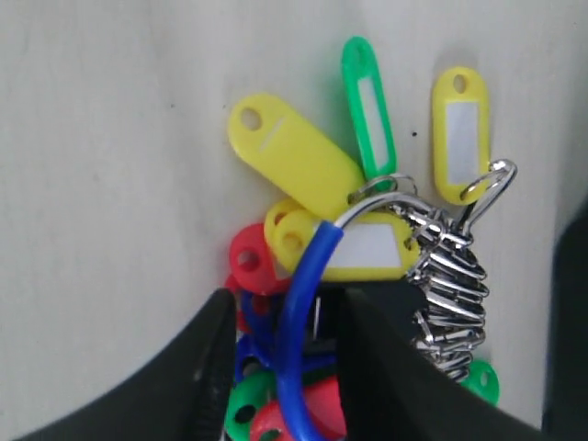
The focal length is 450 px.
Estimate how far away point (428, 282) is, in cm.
15.4
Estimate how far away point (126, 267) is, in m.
0.124
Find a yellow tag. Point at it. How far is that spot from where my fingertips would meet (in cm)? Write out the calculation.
Where the fingertips would meet: at (290, 322), depth ≈ 12.0 cm
Yellow tag: at (272, 138), depth ≈ 12.9 cm
Ahead = object depth − fingertip depth = 12.9 − 12.0 = 0.9 cm
Right of the fingertips ≈ -0.5 cm
Down from the fingertips ≈ -5.0 cm
Total distance = √(ahead² + right² + down²) = √(0.9² + (-0.5)² + (-5.0)²) = 5.1 cm
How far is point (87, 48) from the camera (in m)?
0.113
